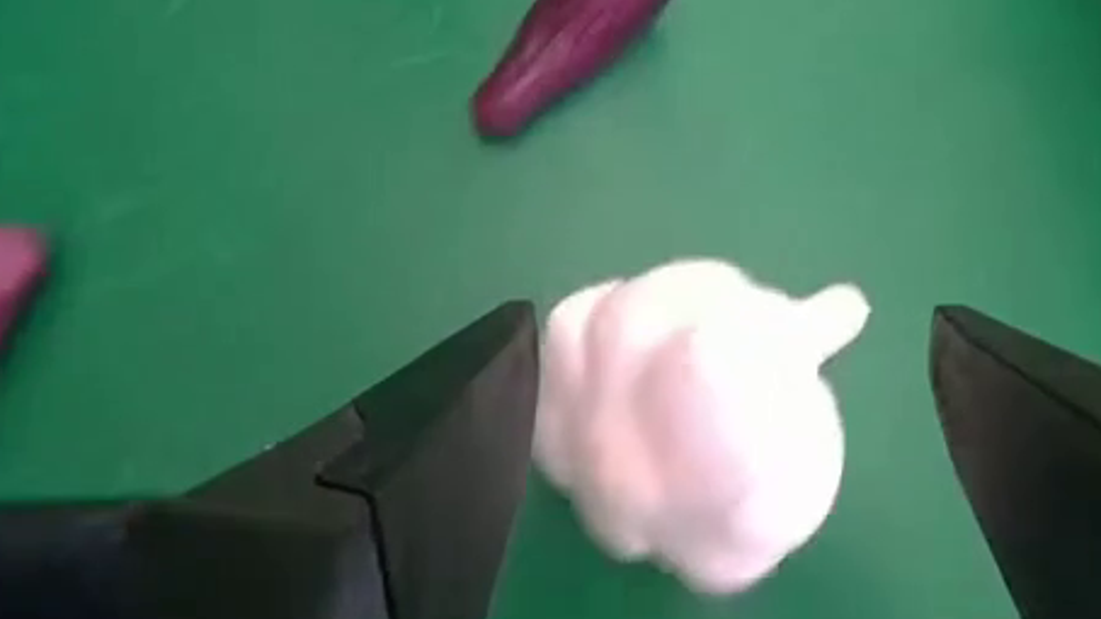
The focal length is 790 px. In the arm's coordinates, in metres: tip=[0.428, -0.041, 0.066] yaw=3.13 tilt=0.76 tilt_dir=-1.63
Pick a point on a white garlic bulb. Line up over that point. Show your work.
White garlic bulb: at (699, 418)
Where the gripper would land: (731, 354)
Gap right in the picture: about -0.005 m
Gap up in the picture: about -0.009 m
Picture right, in the arm's axes = (cos(yaw), sin(yaw)) = (cos(3.13), sin(3.13)) = (-1.000, 0.012)
Picture up, in the arm's axes = (-sin(yaw), cos(yaw)) = (-0.012, -1.000)
Move = gap right * picture right + gap up * picture up = -0.005 * (-1.000, 0.012) + (-0.009) * (-0.012, -1.000) = (0.005, 0.009) m
Goal = tip + move = (0.428, -0.041) + (0.005, 0.009) = (0.433, -0.032) m
Distance to move = sqrt(0.005^2 + 0.009^2) = 0.010 m
Lined up before the move (within 0.02 m)? 0.010 < 0.02, so yes
